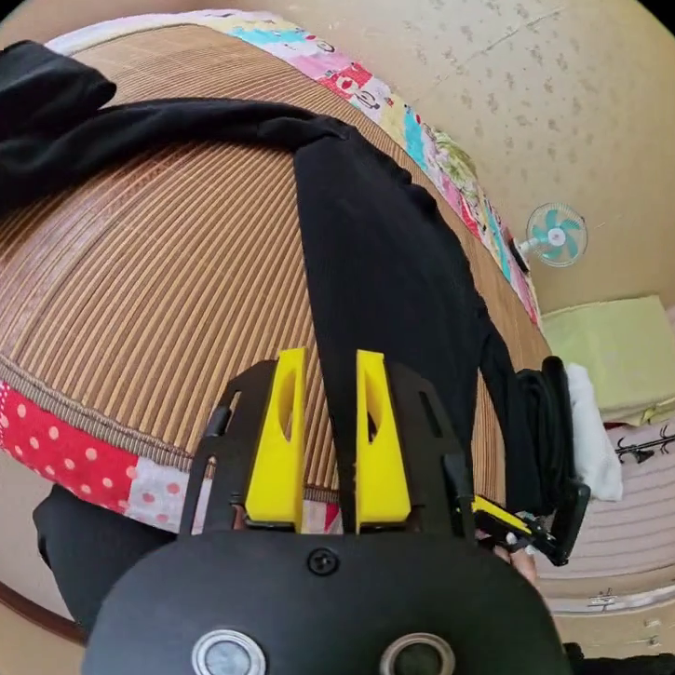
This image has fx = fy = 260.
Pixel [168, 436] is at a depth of 0.150 m.
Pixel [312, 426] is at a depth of 0.219 m.
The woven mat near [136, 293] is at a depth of 0.167 m.
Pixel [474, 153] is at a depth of 1.233 m.
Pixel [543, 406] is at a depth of 0.503 m.
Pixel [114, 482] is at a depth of 0.123 m.
